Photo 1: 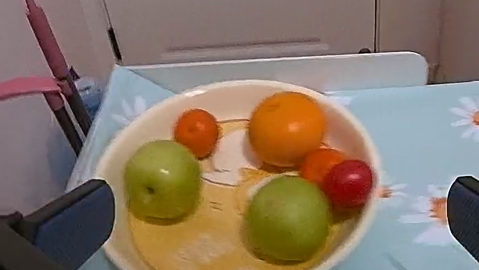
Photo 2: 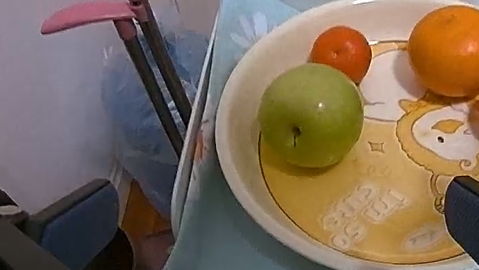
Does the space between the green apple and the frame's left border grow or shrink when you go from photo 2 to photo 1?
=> Shrink
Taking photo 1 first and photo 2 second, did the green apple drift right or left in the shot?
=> Right
